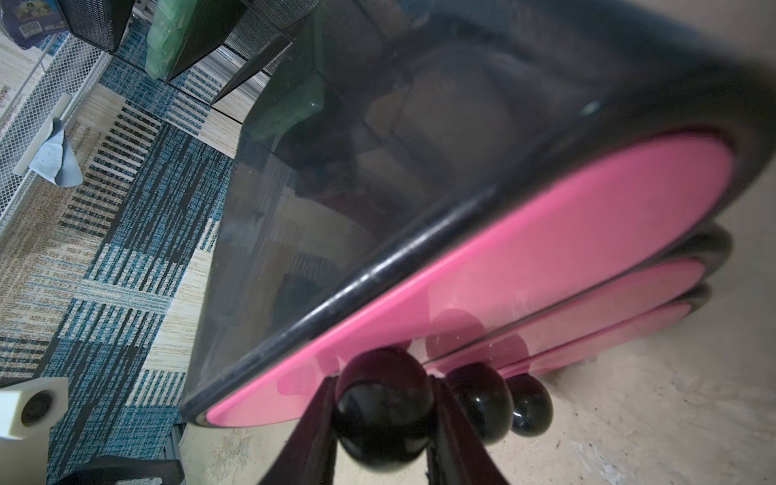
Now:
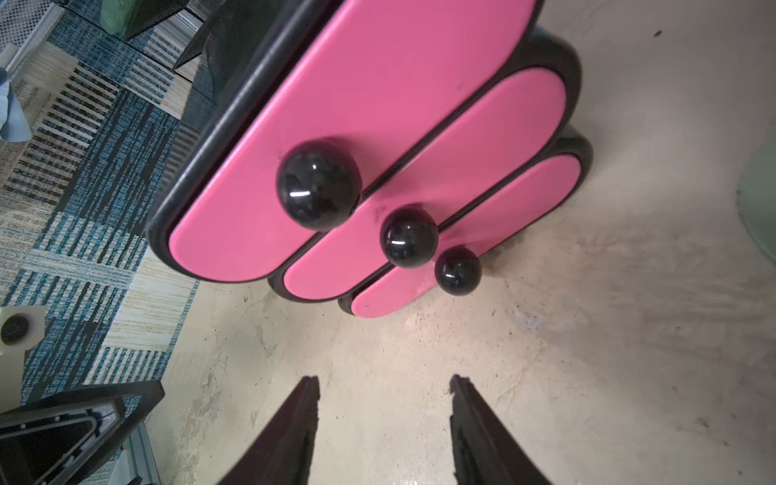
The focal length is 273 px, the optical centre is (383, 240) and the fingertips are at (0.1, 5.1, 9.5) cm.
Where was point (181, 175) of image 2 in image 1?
[220, 371]
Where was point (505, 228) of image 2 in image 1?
[577, 353]
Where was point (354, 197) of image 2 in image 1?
[424, 416]
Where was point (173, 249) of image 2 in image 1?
[210, 419]
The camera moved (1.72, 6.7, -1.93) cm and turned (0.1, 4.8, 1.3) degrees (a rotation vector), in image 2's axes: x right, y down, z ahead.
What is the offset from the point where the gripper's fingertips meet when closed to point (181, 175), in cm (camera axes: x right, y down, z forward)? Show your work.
In image 1: (220, 371)
Lens distortion: small
Without the rotation = (220, 371) rotated by (-0.1, -4.8, -1.3) degrees = (190, 383)
Disparity in y = 383 − 175 = 208 px
Pixels from centre = 383 − 240 = 143 px
Depth = (focal length × move down − pixels from centre × move ahead) ÷ disparity = (273 × 6.7 − 143 × (-1.93)) ÷ 208 = (1829.1 − (-275.99)) ÷ 208 = 2105.09 ÷ 208 = 10.1 cm
Right of the camera = (x − centre x) × depth ÷ focal length = (181 − 383) × 10.1 ÷ 273 = -7.5 cm
Down from the camera = (y − centre y) × depth ÷ focal length = (175 − 240) × 10.1 ÷ 273 = -2.4 cm
Offset = (right, down, depth) − fingertips = (-7.5, -2.4, 10.1) − (0.1, 5.1, 9.5) = (-7.6, -7.5, 0.6) cm
Between the fingers? no
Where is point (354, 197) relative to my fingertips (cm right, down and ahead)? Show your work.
In image 1: (424, 416)
Lens distortion: small
Without the rotation = (424, 416) rotated by (-0.1, -4.8, -1.3) degrees = (405, 414)
Disparity in y = 414 − 197 = 217 px
Pixels from centre = 414 − 240 = 174 px
Depth = (focal length × move down − pixels from centre × move ahead) ÷ disparity = (273 × 6.7 − 174 × (-1.93)) ÷ 217 = (1829.1 − (-335.82)) ÷ 217 = 2164.92 ÷ 217 = 10.0 cm
Right of the camera = (x − centre x) × depth ÷ focal length = (354 − 383) × 10.0 ÷ 273 = -1.1 cm
Down from the camera = (y − centre y) × depth ÷ focal length = (197 − 240) × 10.0 ÷ 273 = -1.6 cm
Offset = (right, down, depth) − fingertips = (-1.1, -1.6, 10.0) − (0.1, 5.1, 9.5) = (-1.2, -6.7, 0.5) cm
Between the fingers? no
